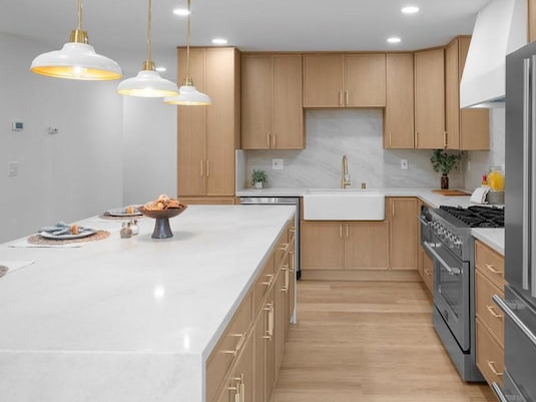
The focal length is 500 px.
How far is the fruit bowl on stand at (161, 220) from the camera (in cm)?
234.2
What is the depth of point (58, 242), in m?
2.31
